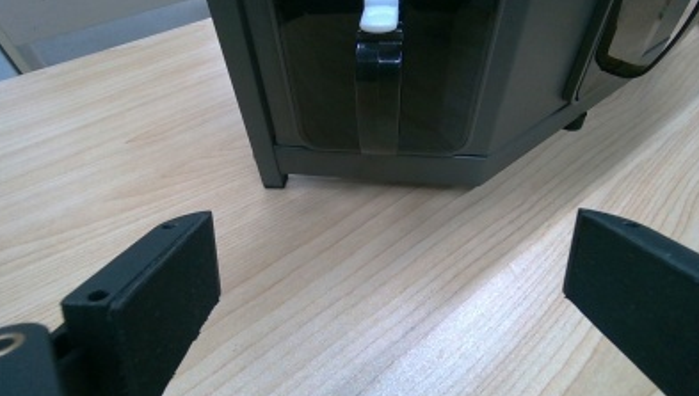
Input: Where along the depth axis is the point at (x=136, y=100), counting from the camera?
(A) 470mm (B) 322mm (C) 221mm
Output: B
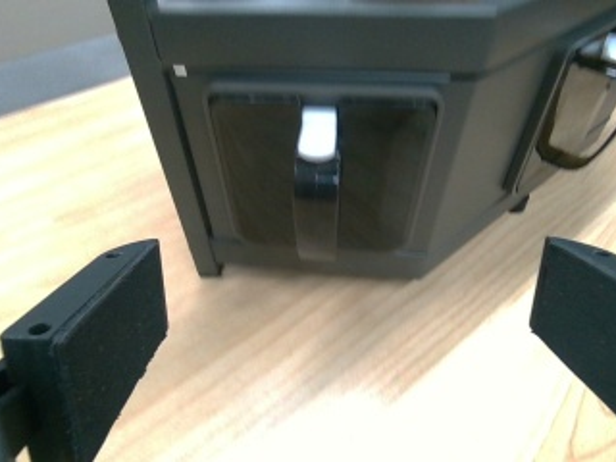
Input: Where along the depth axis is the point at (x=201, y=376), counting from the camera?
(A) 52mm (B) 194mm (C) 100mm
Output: B
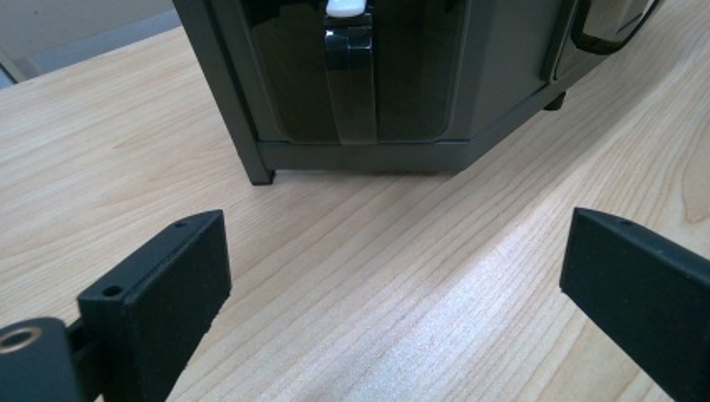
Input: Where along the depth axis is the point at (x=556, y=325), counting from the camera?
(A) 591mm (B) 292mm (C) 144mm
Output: C
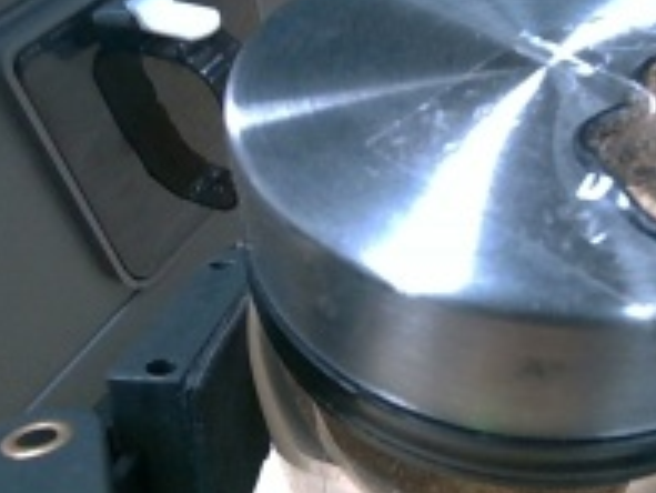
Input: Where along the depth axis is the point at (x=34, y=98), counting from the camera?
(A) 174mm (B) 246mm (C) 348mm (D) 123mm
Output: A
